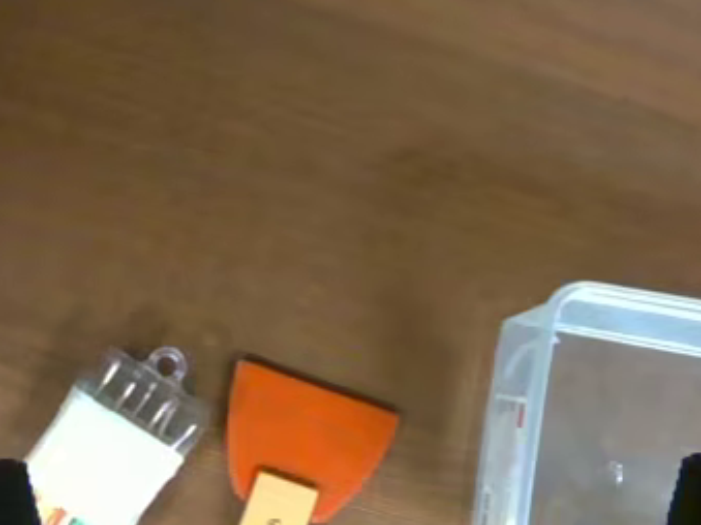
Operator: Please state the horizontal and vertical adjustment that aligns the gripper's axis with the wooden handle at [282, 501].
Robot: Left 41 mm and down 203 mm.
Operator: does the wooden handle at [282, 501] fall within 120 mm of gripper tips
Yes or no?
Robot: No.
